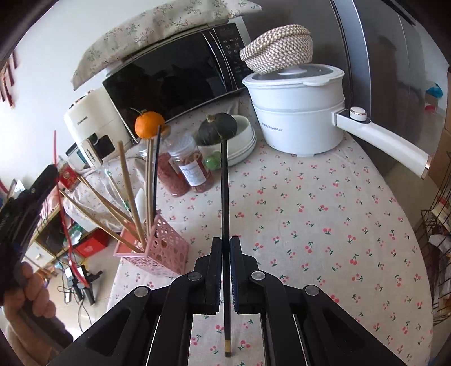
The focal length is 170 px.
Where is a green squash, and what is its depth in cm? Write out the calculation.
Pixel: (220, 126)
Opposite edges: (197, 132), (237, 125)
Span in pixels = sqrt((237 - 197)^2 + (132 - 125)^2) = 41 px
Real span ≈ 9.7 cm
Depth = focal length * real span / span in pixels = 170 * 9.7 / 41 = 40.2 cm
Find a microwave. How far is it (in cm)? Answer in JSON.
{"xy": [196, 66], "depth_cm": 40.1}
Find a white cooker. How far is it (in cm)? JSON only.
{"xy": [303, 116], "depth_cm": 27.5}
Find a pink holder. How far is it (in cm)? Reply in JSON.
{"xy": [163, 257], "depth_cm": 23.1}
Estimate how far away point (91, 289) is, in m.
0.614
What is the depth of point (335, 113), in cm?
25.2
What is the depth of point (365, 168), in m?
0.273
